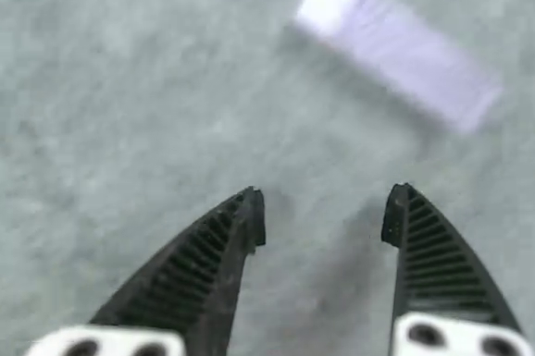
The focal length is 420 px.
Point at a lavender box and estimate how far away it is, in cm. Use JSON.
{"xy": [398, 42], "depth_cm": 12.2}
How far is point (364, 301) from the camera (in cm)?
14.3
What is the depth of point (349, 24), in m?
0.118
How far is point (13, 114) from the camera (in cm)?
11.1
